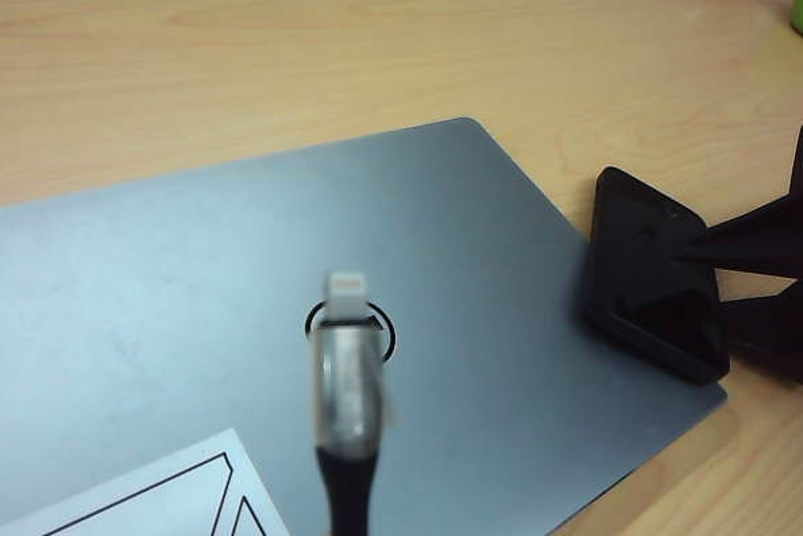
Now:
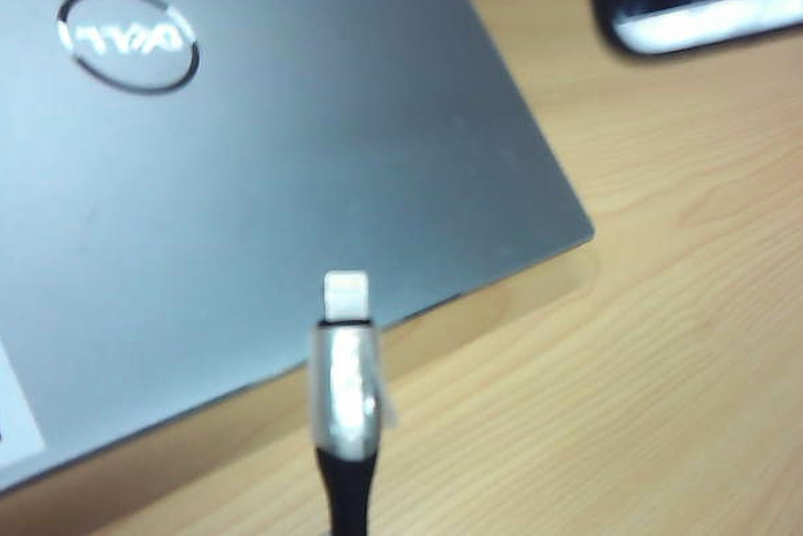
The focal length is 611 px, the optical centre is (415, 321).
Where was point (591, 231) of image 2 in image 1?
[724, 394]
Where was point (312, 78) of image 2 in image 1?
[470, 327]
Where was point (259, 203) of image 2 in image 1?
[455, 435]
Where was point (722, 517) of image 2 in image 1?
out of view
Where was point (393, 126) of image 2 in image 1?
[536, 347]
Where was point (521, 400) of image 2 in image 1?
out of view
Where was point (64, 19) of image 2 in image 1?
[307, 333]
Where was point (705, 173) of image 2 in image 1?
out of view
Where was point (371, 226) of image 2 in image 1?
[539, 434]
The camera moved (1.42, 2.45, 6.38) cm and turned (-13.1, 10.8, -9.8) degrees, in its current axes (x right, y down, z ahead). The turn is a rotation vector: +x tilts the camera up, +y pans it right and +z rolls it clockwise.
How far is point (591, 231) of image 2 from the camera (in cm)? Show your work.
Match in image 1: (724, 394)
Lens distortion: small
Without the rotation = (724, 394) rotated by (13.1, -10.8, 9.8) degrees = (585, 292)
Parallax in y = 292 - 231 = 61 px
Pixels from centre = 292 - 321 = -29 px
Depth = (focal length × move down - pixels from centre × move ahead) / parallax = (611 × 2.45 - (-29) × 6.38) / 61 = (1496.95 - (-185.02)) / 61 = 1681.97 / 61 = 27.6 cm
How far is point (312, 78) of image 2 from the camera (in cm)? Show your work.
Match in image 1: (470, 327)
Lens distortion: small
Without the rotation = (470, 327) rotated by (13.1, -10.8, 9.8) degrees = (365, 185)
Parallax in y = 185 - 78 = 107 px
Pixels from centre = 185 - 321 = -136 px
Depth = (focal length × move down - pixels from centre × move ahead) / parallax = (611 × 2.45 - (-136) × 6.38) / 107 = (1496.95 - (-867.68)) / 107 = 2364.63 / 107 = 22.1 cm
